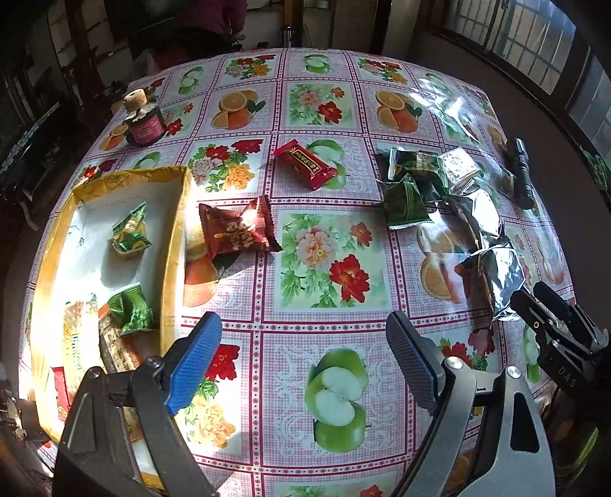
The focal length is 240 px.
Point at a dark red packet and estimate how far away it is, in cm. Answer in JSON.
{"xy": [237, 229], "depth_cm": 17.7}
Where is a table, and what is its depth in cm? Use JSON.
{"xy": [336, 306], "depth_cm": 18.1}
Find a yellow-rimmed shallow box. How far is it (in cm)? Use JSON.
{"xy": [172, 245], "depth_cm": 15.9}
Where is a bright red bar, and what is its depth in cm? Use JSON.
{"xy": [306, 164], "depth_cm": 22.6}
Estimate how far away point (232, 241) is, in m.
0.179
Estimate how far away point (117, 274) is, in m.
0.182
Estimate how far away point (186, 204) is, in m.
0.188
